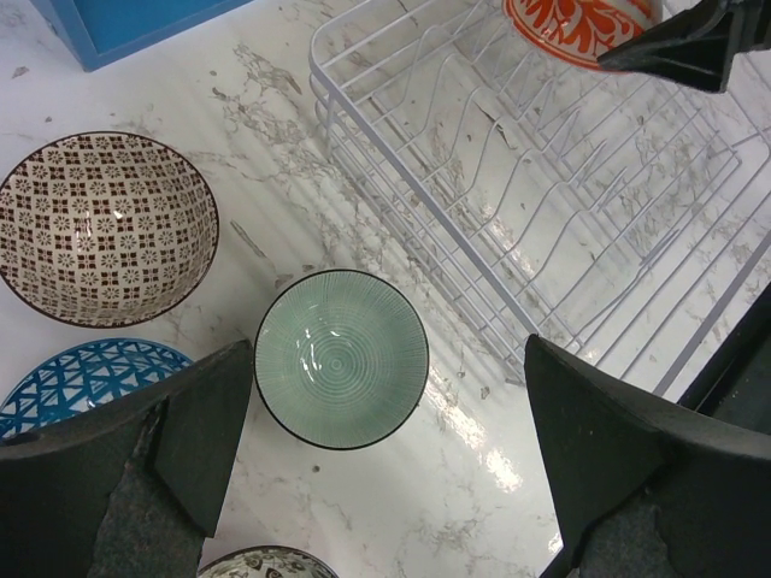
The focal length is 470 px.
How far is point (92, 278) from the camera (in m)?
0.300
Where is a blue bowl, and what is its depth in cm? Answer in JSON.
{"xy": [103, 370], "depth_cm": 28.2}
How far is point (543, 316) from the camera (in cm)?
41.4
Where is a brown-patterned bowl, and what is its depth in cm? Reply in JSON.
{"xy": [111, 222], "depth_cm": 31.2}
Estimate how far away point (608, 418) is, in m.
0.090
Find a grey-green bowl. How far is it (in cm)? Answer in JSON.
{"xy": [341, 343], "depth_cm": 34.6}
